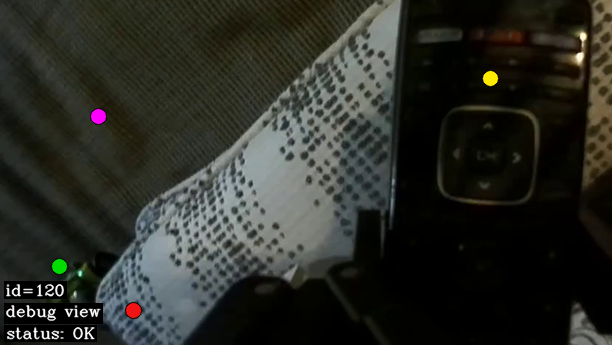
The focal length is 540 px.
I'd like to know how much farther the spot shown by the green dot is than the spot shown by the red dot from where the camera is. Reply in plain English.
19.5 cm, approximately.
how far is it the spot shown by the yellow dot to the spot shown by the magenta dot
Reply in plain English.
My estimate is 47.3 cm.
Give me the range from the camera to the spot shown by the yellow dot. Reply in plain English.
Estimated at 13.5 cm.
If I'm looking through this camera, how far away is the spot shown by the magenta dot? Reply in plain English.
Close to 54.1 cm.
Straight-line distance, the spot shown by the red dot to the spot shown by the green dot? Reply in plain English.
I'd say 23.7 cm.
